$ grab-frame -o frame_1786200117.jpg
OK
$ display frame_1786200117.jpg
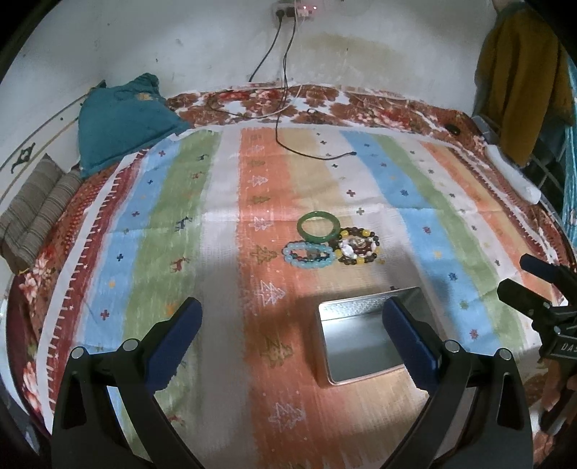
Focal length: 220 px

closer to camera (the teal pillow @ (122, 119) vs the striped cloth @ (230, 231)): The striped cloth.
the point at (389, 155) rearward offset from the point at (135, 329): 14.0 in.
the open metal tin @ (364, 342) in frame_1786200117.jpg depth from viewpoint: 10.1 in.
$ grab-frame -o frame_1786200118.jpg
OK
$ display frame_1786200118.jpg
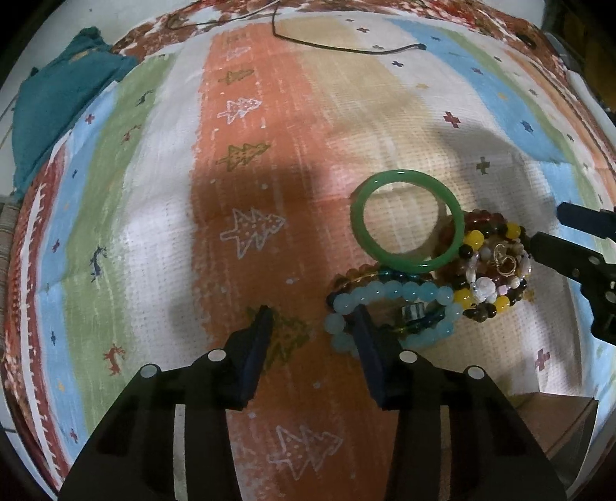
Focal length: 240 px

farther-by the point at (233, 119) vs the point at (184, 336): 2.1 in.
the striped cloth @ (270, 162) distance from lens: 6.1 in.
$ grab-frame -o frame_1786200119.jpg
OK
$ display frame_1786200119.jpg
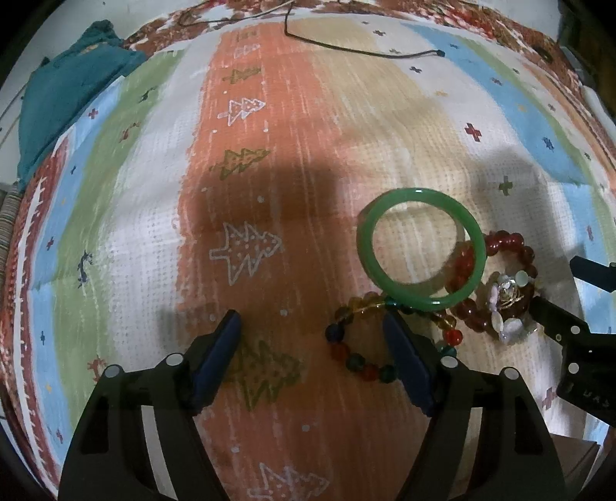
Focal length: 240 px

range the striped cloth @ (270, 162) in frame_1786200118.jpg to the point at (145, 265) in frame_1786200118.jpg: 4.5 in.
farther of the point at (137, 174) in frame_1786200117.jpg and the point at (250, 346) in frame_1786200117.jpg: The point at (137, 174) in frame_1786200117.jpg.
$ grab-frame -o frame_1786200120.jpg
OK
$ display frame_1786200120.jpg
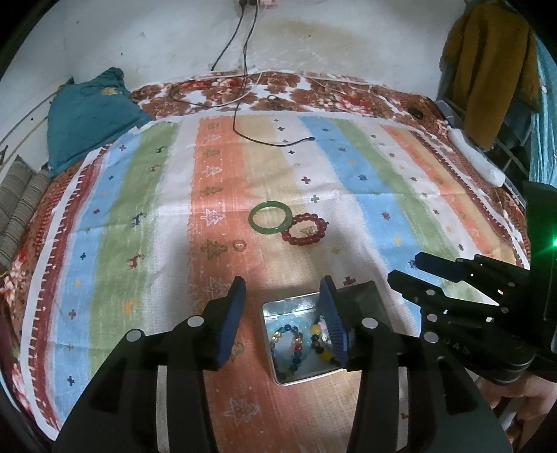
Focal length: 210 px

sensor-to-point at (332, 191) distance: 16.4 in.
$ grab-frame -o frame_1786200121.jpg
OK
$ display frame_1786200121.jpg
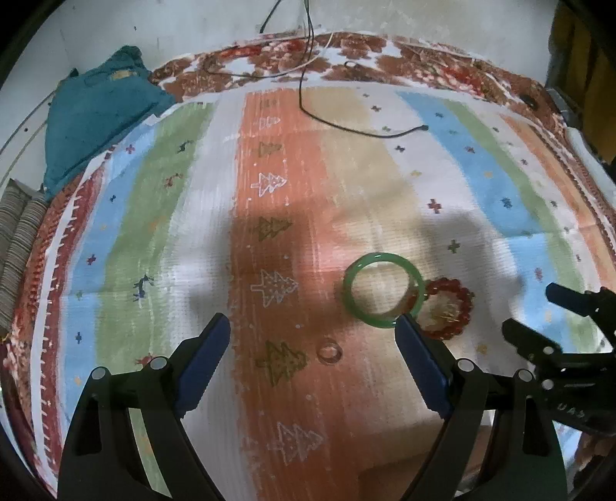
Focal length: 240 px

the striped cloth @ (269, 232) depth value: 9.2 in.
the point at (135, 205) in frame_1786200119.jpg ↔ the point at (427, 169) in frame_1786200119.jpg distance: 8.1 in.
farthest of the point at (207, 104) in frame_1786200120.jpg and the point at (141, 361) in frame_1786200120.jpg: The point at (207, 104) in frame_1786200120.jpg.
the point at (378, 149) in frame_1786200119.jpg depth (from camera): 5.6 in.
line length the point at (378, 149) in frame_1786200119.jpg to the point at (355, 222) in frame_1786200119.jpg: 2.3 in.
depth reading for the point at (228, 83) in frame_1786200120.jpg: 28.3 in.
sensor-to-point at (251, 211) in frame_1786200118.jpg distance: 5.8 in.
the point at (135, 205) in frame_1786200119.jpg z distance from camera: 5.3 in.
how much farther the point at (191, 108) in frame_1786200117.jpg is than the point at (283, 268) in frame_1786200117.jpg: 14.9 in.
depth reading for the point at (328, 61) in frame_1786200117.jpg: 29.6 in.
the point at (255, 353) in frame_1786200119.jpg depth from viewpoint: 4.2 in.
